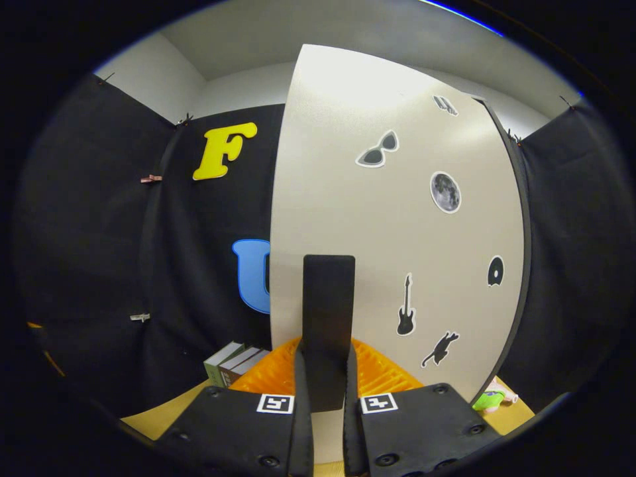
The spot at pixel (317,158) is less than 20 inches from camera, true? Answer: yes
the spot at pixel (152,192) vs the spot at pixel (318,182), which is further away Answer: spot at pixel (152,192)
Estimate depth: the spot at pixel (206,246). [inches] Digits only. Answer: 23.6
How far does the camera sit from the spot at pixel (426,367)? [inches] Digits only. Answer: 6.7
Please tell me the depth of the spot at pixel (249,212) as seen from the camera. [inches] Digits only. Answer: 24.6
